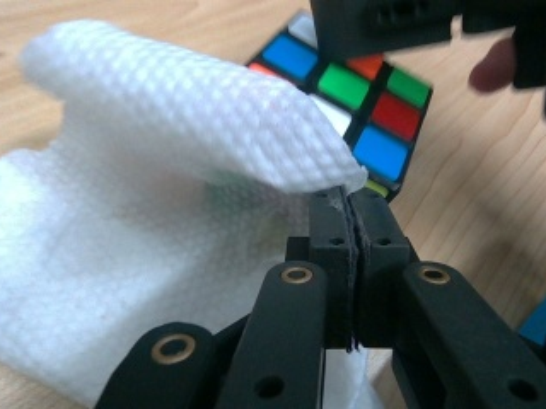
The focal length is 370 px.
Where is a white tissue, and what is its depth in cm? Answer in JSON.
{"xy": [106, 247], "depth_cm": 11.9}
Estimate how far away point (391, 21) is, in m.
0.103
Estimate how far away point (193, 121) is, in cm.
10.2
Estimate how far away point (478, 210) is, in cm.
19.1
